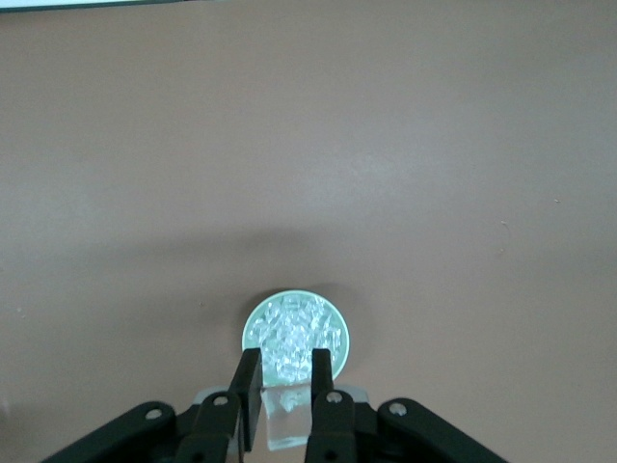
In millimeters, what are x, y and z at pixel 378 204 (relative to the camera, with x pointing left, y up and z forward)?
(-92, 39, 506)

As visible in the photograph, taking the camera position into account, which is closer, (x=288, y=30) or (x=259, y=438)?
(x=288, y=30)

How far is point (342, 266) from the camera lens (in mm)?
511

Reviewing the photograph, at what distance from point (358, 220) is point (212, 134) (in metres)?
0.226

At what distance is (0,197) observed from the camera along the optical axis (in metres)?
0.495

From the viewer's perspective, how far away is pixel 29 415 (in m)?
0.519

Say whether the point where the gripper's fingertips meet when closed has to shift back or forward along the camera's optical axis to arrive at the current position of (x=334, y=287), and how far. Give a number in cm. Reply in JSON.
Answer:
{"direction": "forward", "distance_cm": 34.9}

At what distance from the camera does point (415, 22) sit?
488 mm

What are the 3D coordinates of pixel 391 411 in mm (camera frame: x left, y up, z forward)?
(-24, -52, 107)

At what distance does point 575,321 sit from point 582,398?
0.377ft

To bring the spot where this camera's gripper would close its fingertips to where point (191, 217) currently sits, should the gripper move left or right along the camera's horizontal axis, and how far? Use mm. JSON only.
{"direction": "left", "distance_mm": 150}

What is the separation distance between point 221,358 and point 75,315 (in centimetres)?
20.8

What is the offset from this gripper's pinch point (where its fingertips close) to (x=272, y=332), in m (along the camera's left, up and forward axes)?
(0.038, -0.066, 0.309)

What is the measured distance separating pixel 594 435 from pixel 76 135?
838mm

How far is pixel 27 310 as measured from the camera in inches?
19.98

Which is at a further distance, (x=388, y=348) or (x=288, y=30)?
(x=388, y=348)

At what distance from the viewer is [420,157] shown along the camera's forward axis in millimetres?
502

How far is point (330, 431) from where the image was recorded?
3.81 inches

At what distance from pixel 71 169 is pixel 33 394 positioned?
31.8 centimetres

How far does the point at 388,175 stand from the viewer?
503 millimetres

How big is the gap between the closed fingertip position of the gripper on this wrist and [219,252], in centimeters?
36.3

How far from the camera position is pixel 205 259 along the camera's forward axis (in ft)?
1.663

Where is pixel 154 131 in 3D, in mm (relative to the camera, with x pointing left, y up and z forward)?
(207, 135, 493)

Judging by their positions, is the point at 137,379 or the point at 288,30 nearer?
the point at 288,30

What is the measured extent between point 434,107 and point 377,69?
9.1 cm
